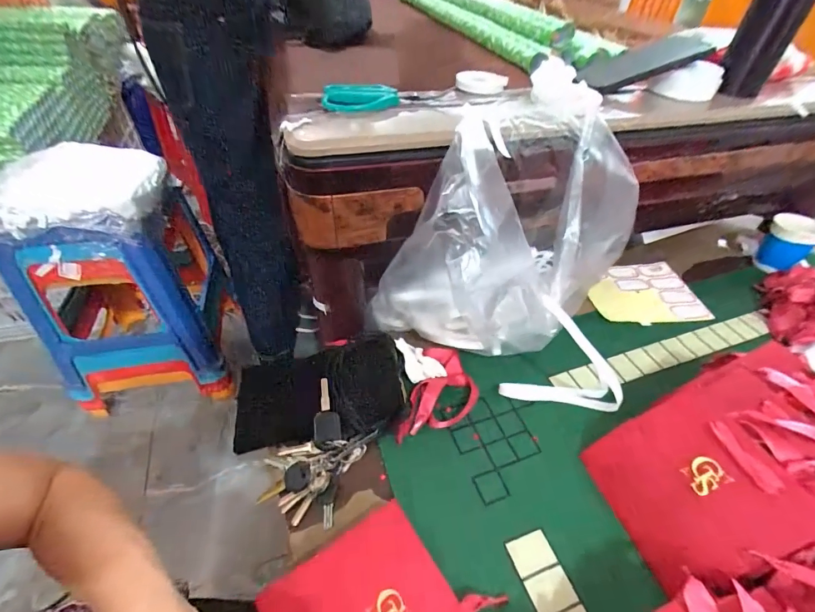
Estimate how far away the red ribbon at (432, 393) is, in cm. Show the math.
Edges: (431, 347), (399, 443)
Actual size parallel to the image plane ≈ 12.2 cm
Apparent size = √((431 − 399)² + (443 − 347)²) = 101 px
Focal length ≈ 390 px
Distance = focal length × actual size ÷ apparent size = 390 × 12.2 ÷ 101 = 47.1 cm
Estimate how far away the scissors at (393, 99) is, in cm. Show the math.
Edges: (320, 96), (444, 96)
Actual size parallel to the image plane ≈ 14.4 cm
Apparent size = 444 − 320 = 124 px
Distance = focal length × actual size ÷ apparent size = 390 × 14.4 ÷ 124 = 45.3 cm
